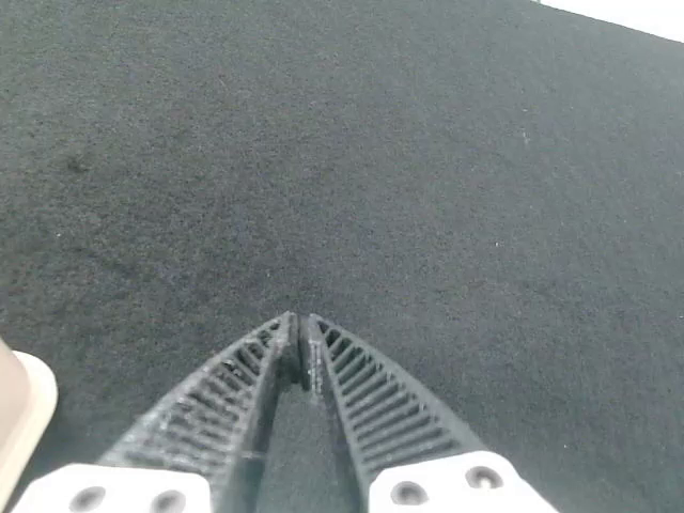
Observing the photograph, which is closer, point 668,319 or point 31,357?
point 31,357

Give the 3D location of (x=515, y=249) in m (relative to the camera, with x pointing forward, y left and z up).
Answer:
(0.245, -0.090, 0.000)

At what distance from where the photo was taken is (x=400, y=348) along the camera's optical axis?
0.203m

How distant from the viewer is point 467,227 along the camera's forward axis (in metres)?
0.245

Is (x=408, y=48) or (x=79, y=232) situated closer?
(x=79, y=232)

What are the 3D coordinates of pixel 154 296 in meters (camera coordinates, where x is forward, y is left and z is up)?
(0.196, 0.073, -0.019)

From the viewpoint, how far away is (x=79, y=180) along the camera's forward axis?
0.221 m

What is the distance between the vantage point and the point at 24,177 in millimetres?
217

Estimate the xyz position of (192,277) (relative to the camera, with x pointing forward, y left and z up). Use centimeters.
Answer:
(20.4, 6.0, -1.2)

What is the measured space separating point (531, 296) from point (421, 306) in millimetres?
59

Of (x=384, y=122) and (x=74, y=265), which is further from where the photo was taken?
(x=384, y=122)

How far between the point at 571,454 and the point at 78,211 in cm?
23.0

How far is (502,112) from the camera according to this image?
11.71 inches

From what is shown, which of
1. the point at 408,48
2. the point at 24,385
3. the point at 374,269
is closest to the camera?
the point at 24,385

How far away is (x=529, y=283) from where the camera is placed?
23.7 cm

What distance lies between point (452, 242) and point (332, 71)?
128 mm

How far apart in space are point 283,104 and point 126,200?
9.9cm

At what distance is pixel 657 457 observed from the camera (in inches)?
8.12

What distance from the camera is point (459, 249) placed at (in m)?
0.235

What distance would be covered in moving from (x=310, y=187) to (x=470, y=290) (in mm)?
91

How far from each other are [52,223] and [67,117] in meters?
0.062

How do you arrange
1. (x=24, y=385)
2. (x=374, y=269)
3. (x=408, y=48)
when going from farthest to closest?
(x=408, y=48) → (x=374, y=269) → (x=24, y=385)

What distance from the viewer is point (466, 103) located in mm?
295
